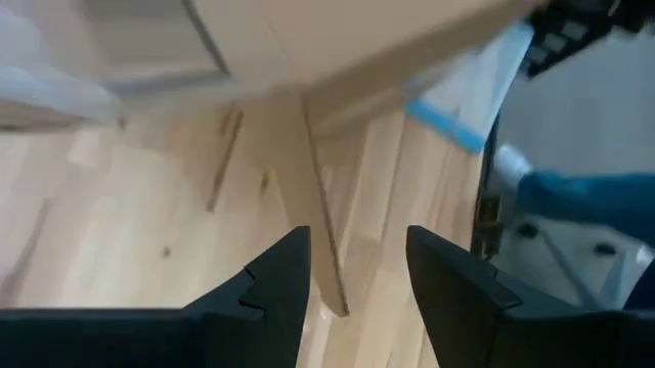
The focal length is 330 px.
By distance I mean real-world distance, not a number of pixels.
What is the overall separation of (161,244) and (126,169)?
3.94 inches

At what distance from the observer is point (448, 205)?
1.607ft

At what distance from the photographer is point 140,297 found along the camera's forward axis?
0.378m

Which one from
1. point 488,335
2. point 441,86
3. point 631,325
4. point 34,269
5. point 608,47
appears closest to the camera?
point 631,325

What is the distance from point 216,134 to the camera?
426 mm

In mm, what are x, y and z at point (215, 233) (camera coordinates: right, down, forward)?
(-142, 57, 408)

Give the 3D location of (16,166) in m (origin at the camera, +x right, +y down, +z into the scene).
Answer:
(-0.351, -0.023, 0.367)

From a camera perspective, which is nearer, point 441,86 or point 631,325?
point 631,325

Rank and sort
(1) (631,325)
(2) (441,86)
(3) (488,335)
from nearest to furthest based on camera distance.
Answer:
1. (1) (631,325)
2. (3) (488,335)
3. (2) (441,86)

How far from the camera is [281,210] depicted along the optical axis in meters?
0.430

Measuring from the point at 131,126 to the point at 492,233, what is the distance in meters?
0.492

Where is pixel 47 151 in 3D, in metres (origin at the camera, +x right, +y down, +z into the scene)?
(-0.325, -0.041, 0.377)

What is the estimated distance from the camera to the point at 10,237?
35.6cm

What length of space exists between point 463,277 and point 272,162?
1.269ft

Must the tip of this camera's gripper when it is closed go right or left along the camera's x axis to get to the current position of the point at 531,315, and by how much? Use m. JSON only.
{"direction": "right", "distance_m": 0.023}

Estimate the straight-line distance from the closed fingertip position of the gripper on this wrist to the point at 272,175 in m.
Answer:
0.339

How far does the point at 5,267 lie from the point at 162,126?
0.221 metres

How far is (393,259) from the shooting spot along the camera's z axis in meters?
0.458

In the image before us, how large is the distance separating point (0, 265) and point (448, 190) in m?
0.553

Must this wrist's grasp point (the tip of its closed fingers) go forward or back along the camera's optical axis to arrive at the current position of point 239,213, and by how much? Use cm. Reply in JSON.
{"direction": "forward", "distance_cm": 30.9}

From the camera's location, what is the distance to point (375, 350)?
433 mm

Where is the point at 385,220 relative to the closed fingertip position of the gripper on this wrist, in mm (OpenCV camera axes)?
(67, 27, 354)

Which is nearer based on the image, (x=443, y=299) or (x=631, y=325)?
(x=631, y=325)

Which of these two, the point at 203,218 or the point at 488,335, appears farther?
the point at 203,218

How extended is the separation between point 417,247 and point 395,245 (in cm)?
37.6

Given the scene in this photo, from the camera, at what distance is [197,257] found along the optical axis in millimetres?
399

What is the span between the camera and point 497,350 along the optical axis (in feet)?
0.193
